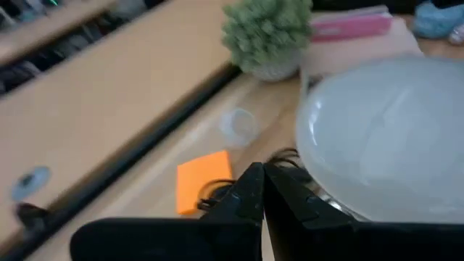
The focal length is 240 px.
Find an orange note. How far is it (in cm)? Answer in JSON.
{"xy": [205, 170], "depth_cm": 32.1}
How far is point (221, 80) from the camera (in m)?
0.454
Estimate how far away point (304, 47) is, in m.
0.356
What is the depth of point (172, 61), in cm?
62.3
